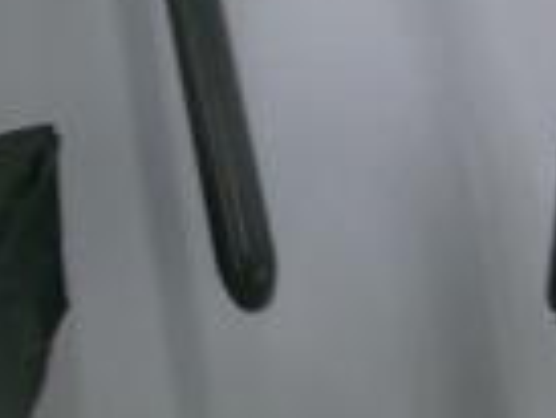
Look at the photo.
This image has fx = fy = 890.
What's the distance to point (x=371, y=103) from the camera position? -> 14.5 cm.
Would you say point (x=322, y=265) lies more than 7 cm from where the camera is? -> Yep.
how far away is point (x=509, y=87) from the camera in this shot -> 14.4 cm.
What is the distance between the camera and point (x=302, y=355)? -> 14.4 cm.
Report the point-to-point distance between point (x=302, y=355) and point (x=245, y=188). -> 6.4 cm.
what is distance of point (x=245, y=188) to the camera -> 8.5 cm.
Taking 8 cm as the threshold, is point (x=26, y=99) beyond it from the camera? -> Yep.
